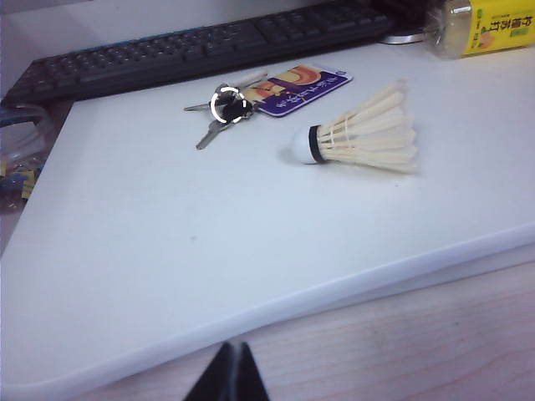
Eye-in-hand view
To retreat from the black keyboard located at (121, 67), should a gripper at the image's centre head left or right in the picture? right
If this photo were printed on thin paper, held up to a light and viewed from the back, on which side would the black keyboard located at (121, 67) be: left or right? right
